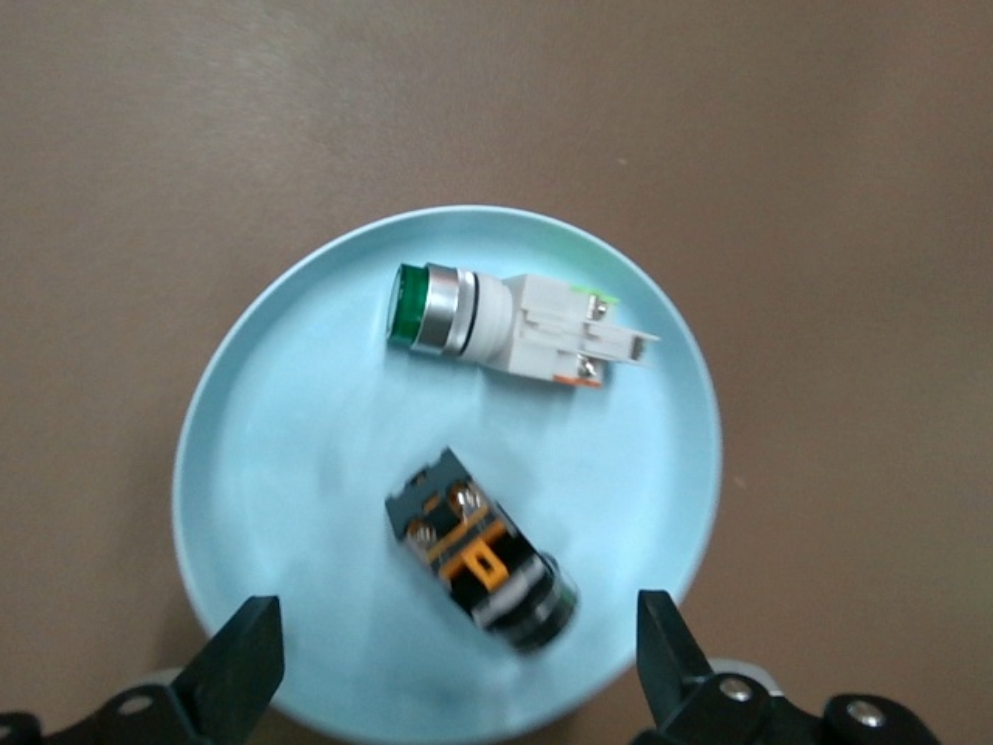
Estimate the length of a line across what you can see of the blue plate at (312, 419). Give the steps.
True size ≈ 18.3 cm
Edge pixels: (176, 474), (719, 474)
Size in pixels = 719 − 176 = 543 px
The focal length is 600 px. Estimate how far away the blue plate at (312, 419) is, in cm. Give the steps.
Distance from the camera = focal length × true size / size in pixels = 600 × 18.3 / 543 = 20.2 cm
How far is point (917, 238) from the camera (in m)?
0.266
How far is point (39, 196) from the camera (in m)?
0.166
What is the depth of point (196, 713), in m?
0.110
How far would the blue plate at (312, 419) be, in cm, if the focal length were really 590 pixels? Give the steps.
Distance from the camera = focal length × true size / size in pixels = 590 × 18.3 / 543 = 19.9 cm
